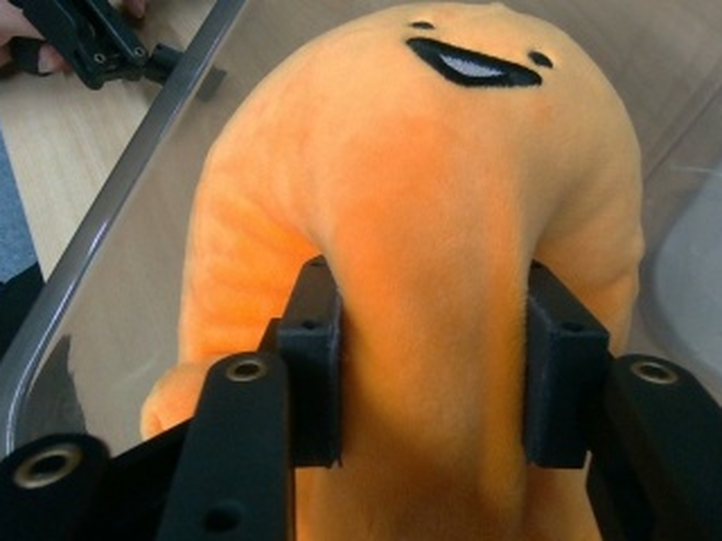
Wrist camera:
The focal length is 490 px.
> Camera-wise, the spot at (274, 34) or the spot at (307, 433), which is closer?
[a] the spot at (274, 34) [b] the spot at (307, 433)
[b]
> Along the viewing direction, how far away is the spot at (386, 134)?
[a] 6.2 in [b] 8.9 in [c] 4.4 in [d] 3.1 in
[d]
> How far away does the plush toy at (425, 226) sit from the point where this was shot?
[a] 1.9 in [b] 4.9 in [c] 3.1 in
[c]
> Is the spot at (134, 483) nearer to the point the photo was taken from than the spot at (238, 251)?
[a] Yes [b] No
[a]
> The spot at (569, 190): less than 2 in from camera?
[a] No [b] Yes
[a]
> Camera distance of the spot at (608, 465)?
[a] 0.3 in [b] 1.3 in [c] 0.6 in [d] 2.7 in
[d]
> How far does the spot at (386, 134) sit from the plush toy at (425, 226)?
0.6 in.
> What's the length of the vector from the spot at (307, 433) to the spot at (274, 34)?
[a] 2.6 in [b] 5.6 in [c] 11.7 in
[c]
